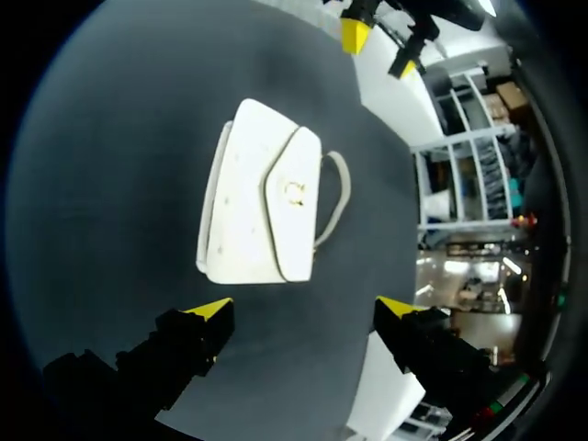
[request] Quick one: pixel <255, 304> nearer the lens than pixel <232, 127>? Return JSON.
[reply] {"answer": false}
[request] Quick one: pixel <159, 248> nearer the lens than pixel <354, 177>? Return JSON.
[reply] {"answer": true}
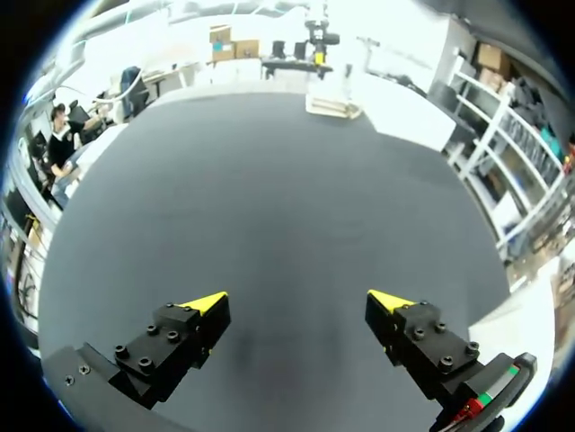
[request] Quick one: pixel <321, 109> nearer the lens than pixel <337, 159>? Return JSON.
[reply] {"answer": false}
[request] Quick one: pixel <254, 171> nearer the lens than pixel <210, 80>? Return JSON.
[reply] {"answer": true}
